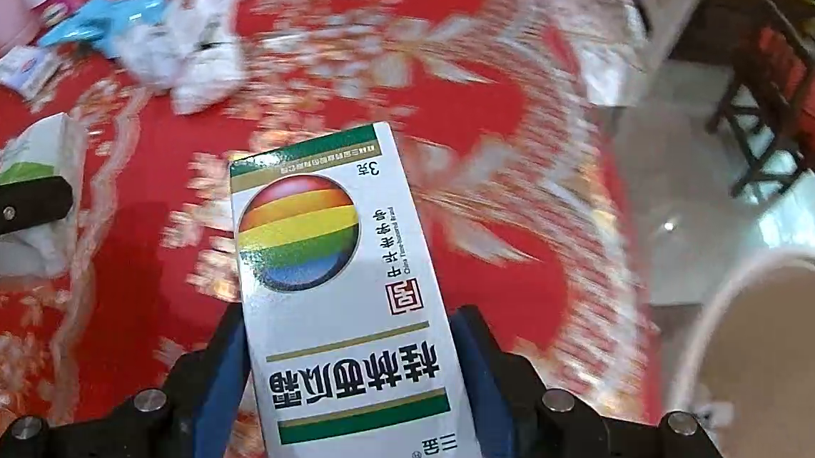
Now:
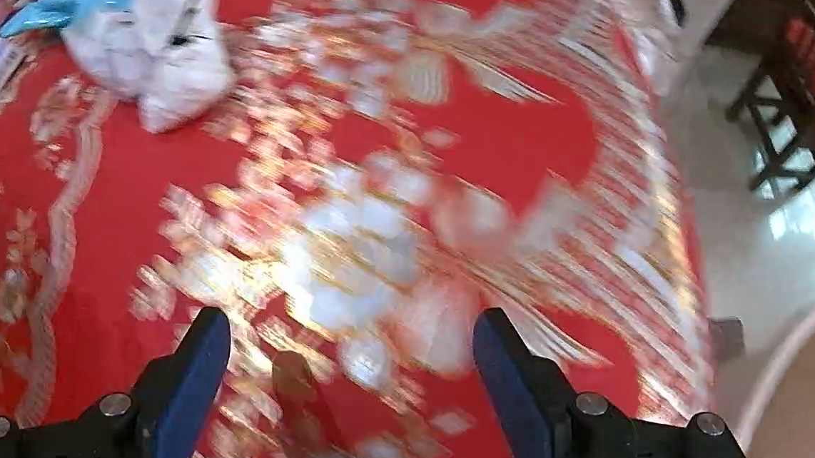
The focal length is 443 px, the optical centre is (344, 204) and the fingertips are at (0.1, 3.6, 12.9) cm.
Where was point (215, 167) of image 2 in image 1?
[232, 138]
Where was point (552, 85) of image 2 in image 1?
[491, 71]
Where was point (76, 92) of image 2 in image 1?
[112, 90]
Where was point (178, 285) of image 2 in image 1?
[203, 221]
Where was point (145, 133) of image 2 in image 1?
[176, 116]
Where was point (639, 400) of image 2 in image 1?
[566, 292]
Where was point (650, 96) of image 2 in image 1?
[577, 77]
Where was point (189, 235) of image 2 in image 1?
[213, 186]
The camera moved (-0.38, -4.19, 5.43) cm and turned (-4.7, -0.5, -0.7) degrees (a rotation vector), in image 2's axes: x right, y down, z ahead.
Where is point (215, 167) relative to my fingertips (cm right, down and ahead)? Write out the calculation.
In image 1: (232, 138)
Lens distortion: small
Without the rotation = (232, 138) rotated by (4.7, 0.5, 0.7) degrees = (235, 99)
Disparity in y = 99 − 167 = -68 px
Pixels from centre = 99 − 204 = -105 px
Depth = (focal length × move down − pixels from centre × move ahead) / disparity = (443 × (-4.19) − (-105) × 5.43) / (-68) = (-1856.17 − (-570.15)) / (-68) = -1286.02 / (-68) = 18.9 cm
Right of the camera ≈ -5.7 cm
Down from the camera ≈ -1.6 cm
Offset = (right, down, depth) − fingertips = (-5.7, -1.6, 18.9) − (0.1, 3.6, 12.9) = (-5.8, -5.2, 6.0) cm
Would the fingertips close on that exact spot? no
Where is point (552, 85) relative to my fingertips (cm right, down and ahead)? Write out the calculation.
In image 1: (491, 71)
Lens distortion: large, but it mostly cancels out here
Without the rotation = (491, 71) rotated by (4.7, 0.5, 0.7) degrees = (501, 32)
Disparity in y = 32 − 85 = -53 px
Pixels from centre = 32 − 204 = -172 px
Depth = (focal length × move down − pixels from centre × move ahead) / disparity = (443 × (-4.19) − (-172) × 5.43) / (-53) = (-1856.17 − (-933.96)) / (-53) = -922.21 / (-53) = 17.4 cm
Right of the camera ≈ 9.1 cm
Down from the camera ≈ -5.3 cm
Offset = (right, down, depth) − fingertips = (9.1, -5.3, 17.4) − (0.1, 3.6, 12.9) = (9.0, -8.9, 4.5) cm
Would the fingertips close on that exact spot? no
